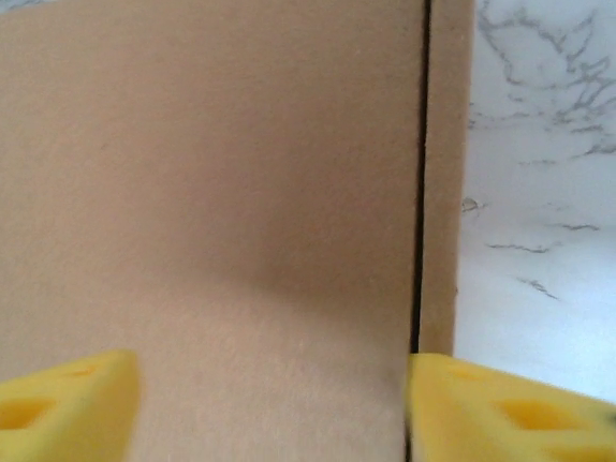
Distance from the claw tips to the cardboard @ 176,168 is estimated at 69mm.
